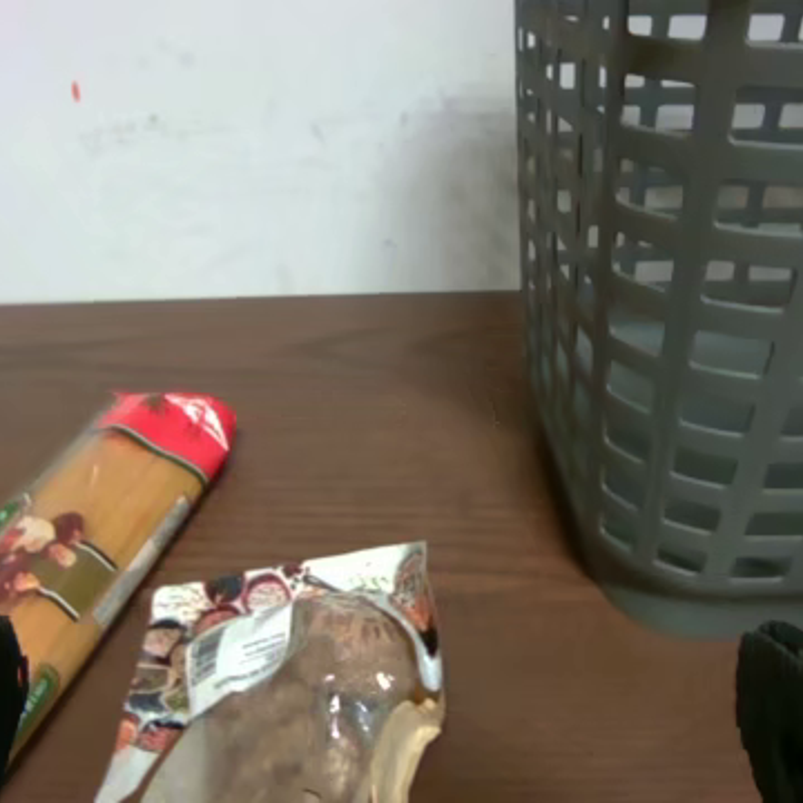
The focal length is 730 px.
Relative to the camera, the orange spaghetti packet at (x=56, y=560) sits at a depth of 29.8 cm.
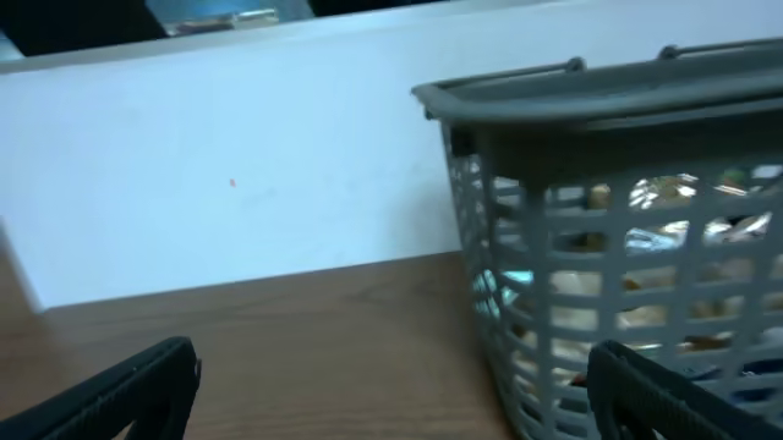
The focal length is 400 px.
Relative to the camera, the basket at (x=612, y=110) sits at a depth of 14.8 cm.
